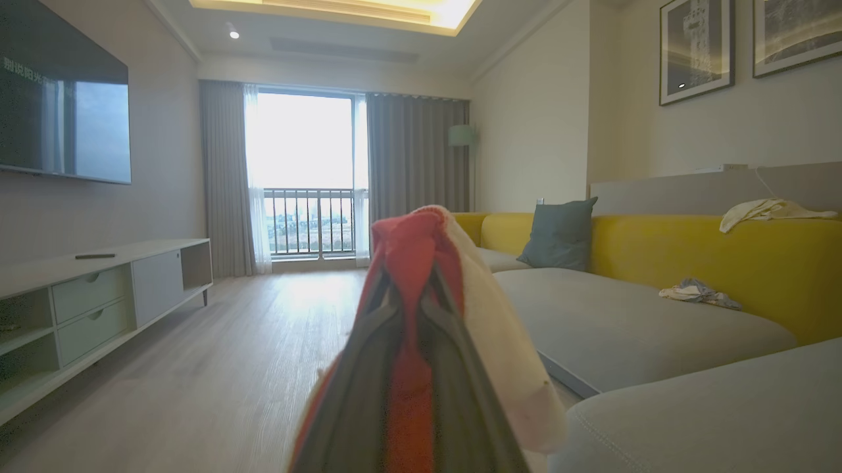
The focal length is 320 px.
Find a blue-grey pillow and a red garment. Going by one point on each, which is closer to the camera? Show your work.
Blue-grey pillow: pixel (556, 248), depth ≈ 181.4 cm
Red garment: pixel (404, 263), depth ≈ 9.5 cm
Depths: 9.5 < 181.4
Closer to the camera: red garment
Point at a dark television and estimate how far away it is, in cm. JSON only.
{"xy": [62, 76], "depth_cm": 123.0}
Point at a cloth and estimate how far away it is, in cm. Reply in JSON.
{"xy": [764, 209], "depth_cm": 111.2}
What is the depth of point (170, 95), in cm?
233.7
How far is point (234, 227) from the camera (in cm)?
304.9
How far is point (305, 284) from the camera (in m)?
2.81
